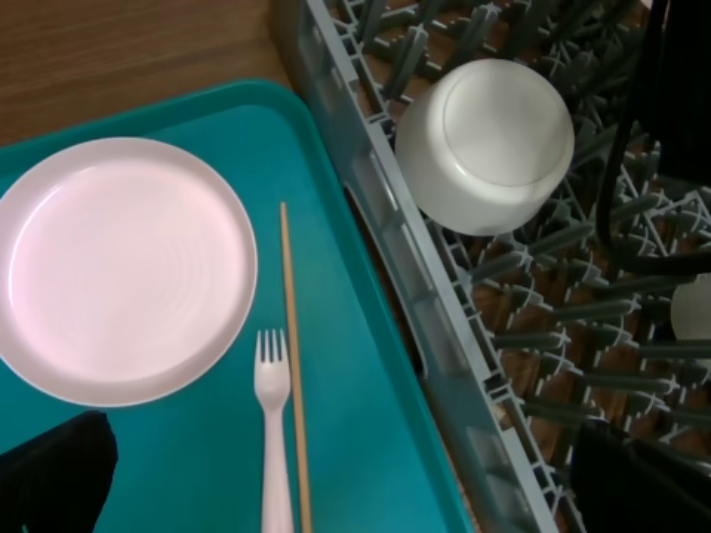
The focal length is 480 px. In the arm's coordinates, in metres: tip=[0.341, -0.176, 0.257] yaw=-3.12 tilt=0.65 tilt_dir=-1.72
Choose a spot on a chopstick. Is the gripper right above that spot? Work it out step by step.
Chopstick: at (295, 356)
Going straight down, the gripper lands at: (296, 380)
Gap right in the picture ~ -0.002 m
Gap up in the picture ~ 0.017 m
Picture right, in the arm's axes = (cos(yaw), sin(yaw)) = (cos(-3.12), sin(-3.12)) = (-1.000, -0.022)
Picture up, in the arm's axes = (-sin(yaw), cos(yaw)) = (0.022, -1.000)
Move = gap right * picture right + gap up * picture up = -0.002 * (-1.000, -0.022) + 0.017 * (0.022, -1.000) = (0.002, -0.017) m
Target = tip + move = (0.341, -0.176) + (0.002, -0.017) = (0.343, -0.193) m
Distance to move = sqrt(0.002**2 + (-0.017)**2) = 0.017 m
Lined up (within 0.02 m)? 0.017 < 0.02, so yes
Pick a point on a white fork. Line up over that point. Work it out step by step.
White fork: at (273, 430)
Going straight down, the gripper lands at: (296, 380)
Gap right in the picture ~ -0.016 m
Gap up in the picture ~ -0.034 m
Picture right, in the arm's axes = (cos(yaw), sin(yaw)) = (cos(-3.12), sin(-3.12)) = (-1.000, -0.022)
Picture up, in the arm's axes = (-sin(yaw), cos(yaw)) = (0.022, -1.000)
Move = gap right * picture right + gap up * picture up = -0.016 * (-1.000, -0.022) + (-0.034) * (0.022, -1.000) = (0.015, 0.034) m
Target = tip + move = (0.341, -0.176) + (0.015, 0.034) = (0.356, -0.142) m
Distance to move = sqrt(0.015**2 + 0.034**2) = 0.037 m
Lined up before the move (within 0.02 m)? 0.037 >= 0.02, so no
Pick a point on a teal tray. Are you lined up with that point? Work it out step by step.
Teal tray: at (166, 459)
Going straight down, the gripper lands at: (296, 380)
Gap right in the picture ~ -0.087 m
Gap up in the picture ~ -0.054 m
Picture right, in the arm's axes = (cos(yaw), sin(yaw)) = (cos(-3.12), sin(-3.12)) = (-1.000, -0.022)
Picture up, in the arm's axes = (-sin(yaw), cos(yaw)) = (0.022, -1.000)
Move = gap right * picture right + gap up * picture up = -0.087 * (-1.000, -0.022) + (-0.054) * (0.022, -1.000) = (0.086, 0.056) m
Target = tip + move = (0.341, -0.176) + (0.086, 0.056) = (0.427, -0.120) m
Distance to move = sqrt(0.086**2 + 0.056**2) = 0.103 m
Lined up (within 0.02 m)? 0.103 >= 0.02, so no
